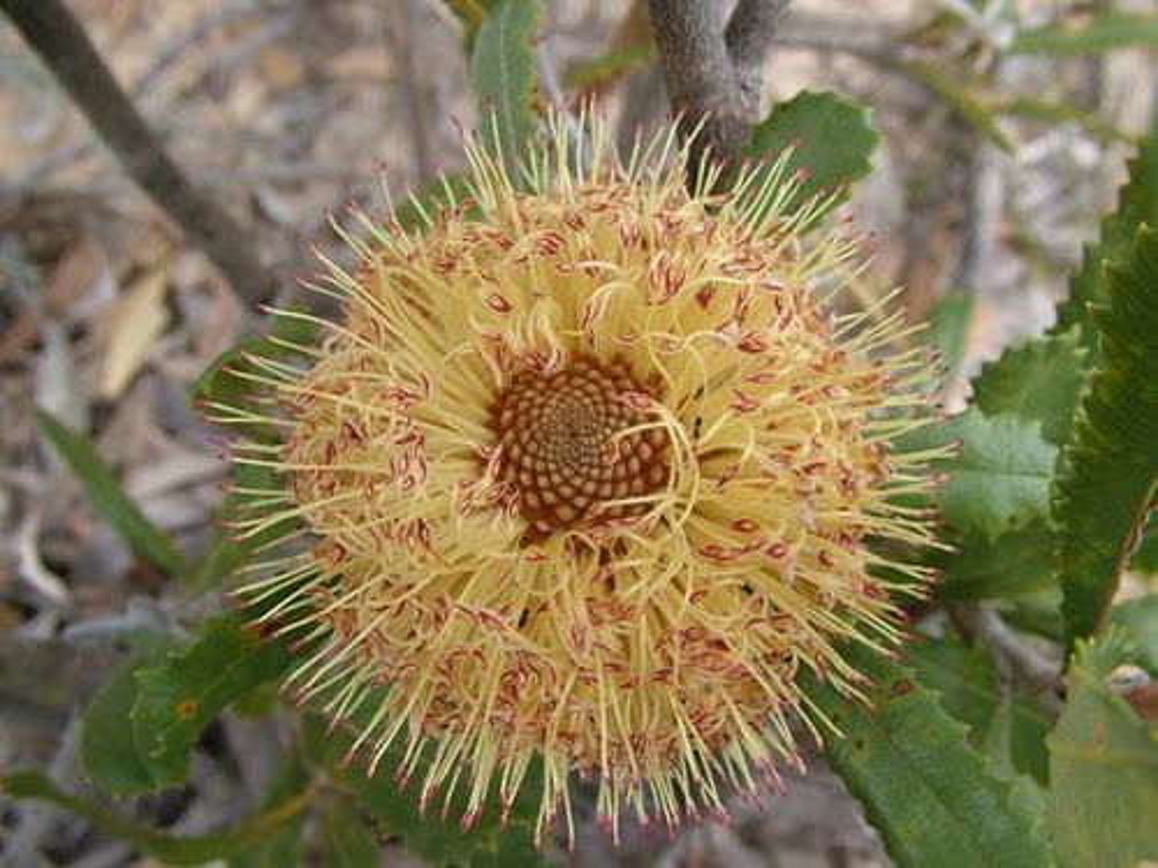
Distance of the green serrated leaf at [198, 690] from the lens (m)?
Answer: About 0.281 m
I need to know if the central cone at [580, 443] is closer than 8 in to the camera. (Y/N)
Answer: N
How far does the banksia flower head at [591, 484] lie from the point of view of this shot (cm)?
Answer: About 26.8 cm
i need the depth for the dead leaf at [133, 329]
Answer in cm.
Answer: About 47.8 cm
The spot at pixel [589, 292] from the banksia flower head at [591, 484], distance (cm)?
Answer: About 2.5 cm
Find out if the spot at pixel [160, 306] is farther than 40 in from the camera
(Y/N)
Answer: N
